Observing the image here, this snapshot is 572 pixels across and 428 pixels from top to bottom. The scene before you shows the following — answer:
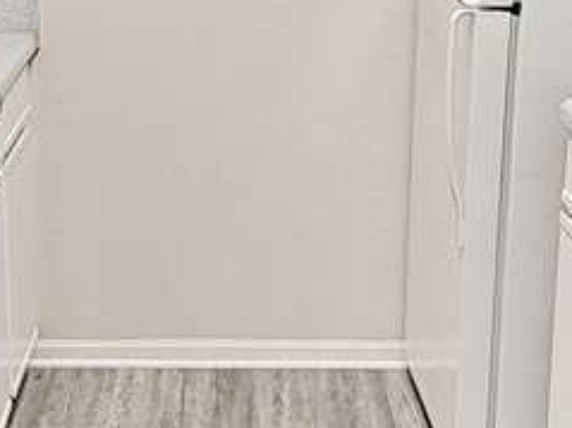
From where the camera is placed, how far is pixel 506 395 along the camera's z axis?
9.93ft

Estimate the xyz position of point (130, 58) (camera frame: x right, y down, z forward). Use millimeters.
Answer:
(-411, -411, 3570)

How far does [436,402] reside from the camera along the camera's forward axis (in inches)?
131

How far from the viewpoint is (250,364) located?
3.81m

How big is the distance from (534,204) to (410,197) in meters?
0.77

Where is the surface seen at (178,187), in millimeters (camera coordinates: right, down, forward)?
(-291, -72, 3681)

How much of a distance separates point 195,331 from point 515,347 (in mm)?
1095

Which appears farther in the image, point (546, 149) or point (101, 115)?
point (101, 115)

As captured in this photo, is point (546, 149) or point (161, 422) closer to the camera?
point (546, 149)

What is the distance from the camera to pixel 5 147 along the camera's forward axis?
3.09m

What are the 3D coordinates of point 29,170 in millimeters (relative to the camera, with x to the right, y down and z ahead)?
(-657, -110, 3482)

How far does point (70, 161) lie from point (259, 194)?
0.52 meters

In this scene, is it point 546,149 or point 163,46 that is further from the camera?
point 163,46

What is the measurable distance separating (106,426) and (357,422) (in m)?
0.63

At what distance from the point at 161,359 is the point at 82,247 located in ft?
1.26

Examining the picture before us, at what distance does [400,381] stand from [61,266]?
97 cm

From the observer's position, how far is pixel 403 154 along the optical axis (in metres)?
3.66

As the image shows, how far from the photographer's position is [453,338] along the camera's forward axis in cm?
308

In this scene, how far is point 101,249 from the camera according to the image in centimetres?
372

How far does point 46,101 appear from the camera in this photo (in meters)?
3.59

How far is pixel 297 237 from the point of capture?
3.74m
